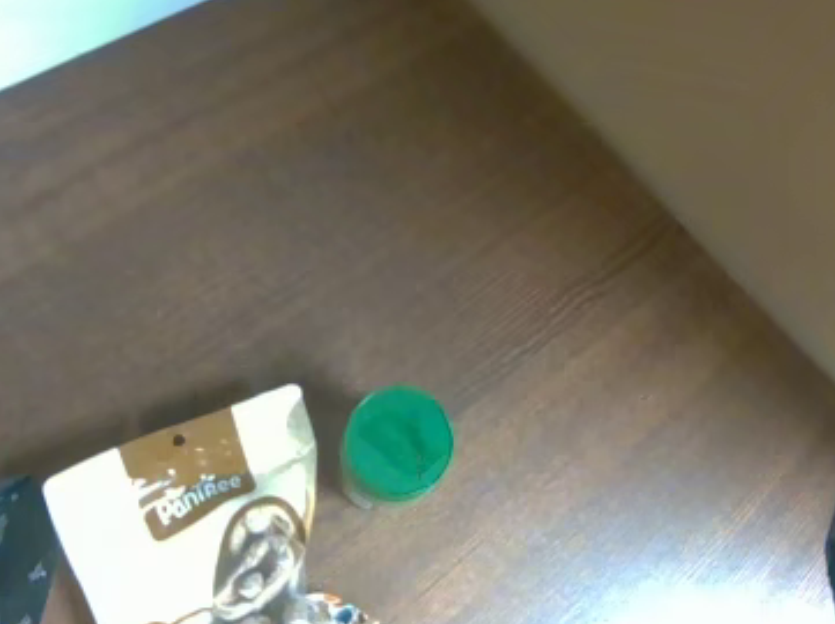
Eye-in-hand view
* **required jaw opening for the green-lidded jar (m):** 0.065
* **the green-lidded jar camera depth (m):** 0.452
